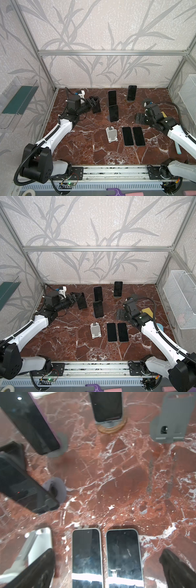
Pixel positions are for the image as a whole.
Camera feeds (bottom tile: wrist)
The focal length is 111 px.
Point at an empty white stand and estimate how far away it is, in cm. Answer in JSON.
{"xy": [36, 544], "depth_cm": 28.1}
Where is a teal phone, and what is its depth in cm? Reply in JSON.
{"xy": [107, 405], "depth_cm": 24.9}
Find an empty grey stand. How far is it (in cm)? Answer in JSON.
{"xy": [172, 417], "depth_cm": 22.7}
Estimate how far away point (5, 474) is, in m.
0.182
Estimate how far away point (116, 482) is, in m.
0.282
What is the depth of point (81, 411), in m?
0.355
